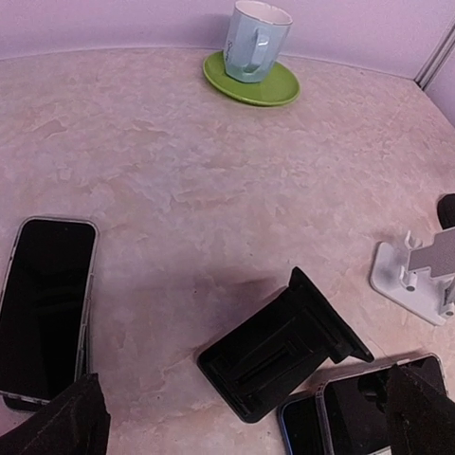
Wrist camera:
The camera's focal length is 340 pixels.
> How would you describe where the blue mug is, relative to the fingers, on all three gripper axes? Use m. Tell me briefly.
Travel 0.025 m to the right, 0.154 m up and 0.389 m forward.
> Is the black phone stand seen at (x=256, y=365) inside 0.07 m of the manipulator's finger tips?
no
